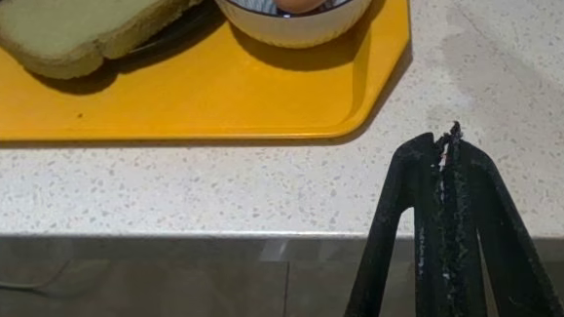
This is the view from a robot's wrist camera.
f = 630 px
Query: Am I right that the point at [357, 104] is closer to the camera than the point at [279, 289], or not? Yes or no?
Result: Yes
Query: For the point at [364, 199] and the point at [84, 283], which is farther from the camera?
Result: point at [84, 283]
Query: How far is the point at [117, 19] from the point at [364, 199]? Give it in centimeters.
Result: 20.1
